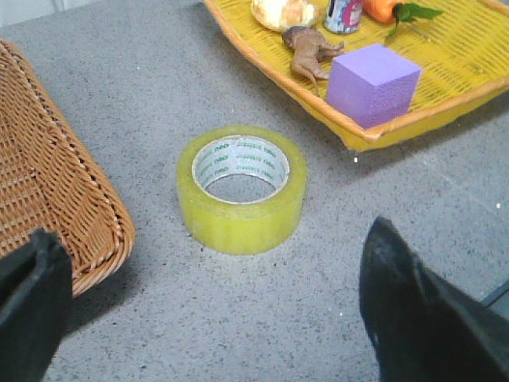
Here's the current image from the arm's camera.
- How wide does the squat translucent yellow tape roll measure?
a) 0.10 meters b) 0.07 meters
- a)
